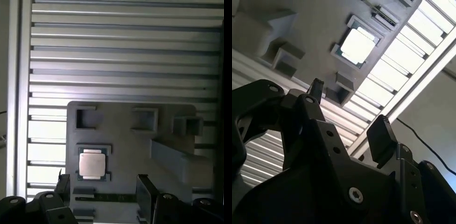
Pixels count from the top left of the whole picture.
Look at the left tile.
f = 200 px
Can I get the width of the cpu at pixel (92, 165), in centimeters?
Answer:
4.2 cm
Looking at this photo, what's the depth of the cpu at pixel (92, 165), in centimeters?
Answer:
31.6 cm
